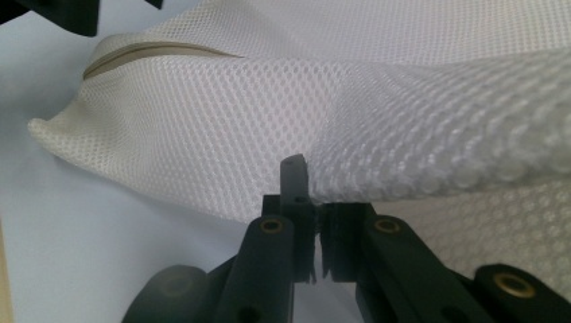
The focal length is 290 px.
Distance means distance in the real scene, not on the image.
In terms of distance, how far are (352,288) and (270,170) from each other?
68mm

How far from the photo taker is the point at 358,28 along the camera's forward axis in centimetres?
22.5

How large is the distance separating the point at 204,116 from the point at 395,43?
0.151 meters

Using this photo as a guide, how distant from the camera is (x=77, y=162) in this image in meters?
0.187

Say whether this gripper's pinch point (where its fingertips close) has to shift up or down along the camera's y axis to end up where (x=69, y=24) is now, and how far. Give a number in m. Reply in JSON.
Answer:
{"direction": "up", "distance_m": 0.075}

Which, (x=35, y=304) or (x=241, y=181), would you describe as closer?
(x=241, y=181)

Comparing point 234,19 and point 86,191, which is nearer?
point 86,191

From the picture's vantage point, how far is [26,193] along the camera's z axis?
8.00 inches

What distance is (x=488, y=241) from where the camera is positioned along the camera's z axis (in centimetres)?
11.0

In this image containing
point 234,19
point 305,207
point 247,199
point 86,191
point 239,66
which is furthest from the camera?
point 234,19

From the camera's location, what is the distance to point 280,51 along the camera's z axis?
0.227 m

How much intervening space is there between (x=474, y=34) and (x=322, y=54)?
0.333 feet

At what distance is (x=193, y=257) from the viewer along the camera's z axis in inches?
6.11

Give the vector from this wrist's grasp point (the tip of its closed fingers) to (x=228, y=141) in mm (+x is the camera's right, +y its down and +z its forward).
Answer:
(-34, -15, 17)

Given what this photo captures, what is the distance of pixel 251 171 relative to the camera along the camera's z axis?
0.117m

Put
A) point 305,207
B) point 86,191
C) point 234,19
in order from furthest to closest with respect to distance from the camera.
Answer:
point 234,19 → point 86,191 → point 305,207

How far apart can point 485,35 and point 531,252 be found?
0.151 meters

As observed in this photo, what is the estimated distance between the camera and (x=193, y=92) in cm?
13.9

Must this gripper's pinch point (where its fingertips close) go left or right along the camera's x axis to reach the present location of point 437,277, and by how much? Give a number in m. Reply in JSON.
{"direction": "right", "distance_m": 0.019}

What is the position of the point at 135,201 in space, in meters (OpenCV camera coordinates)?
(-0.093, 0.025, 0.181)

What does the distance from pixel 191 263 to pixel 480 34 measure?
0.229 meters

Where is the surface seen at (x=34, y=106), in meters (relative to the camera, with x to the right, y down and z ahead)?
(-0.220, -0.048, 0.255)

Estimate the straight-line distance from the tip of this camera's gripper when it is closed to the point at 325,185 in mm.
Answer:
26

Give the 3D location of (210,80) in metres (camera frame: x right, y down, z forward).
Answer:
(-0.034, -0.038, 0.135)

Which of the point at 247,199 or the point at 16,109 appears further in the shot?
the point at 16,109

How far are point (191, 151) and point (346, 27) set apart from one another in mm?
164

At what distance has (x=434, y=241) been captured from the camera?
0.117 metres
